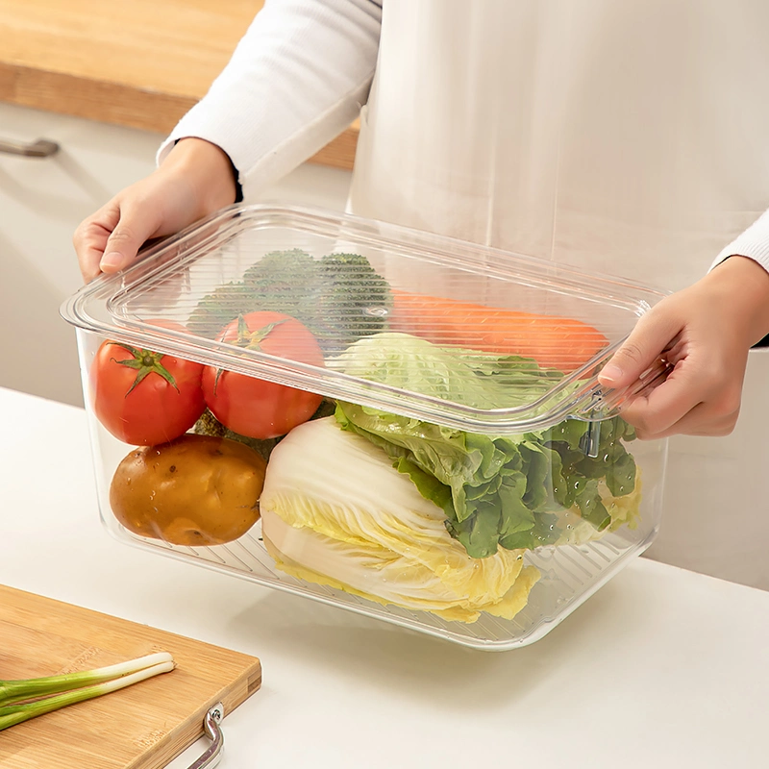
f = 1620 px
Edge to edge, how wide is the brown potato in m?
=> 0.06 meters
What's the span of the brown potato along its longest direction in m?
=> 0.09 meters
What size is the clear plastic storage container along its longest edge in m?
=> 0.34 meters
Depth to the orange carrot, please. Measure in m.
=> 0.96 meters
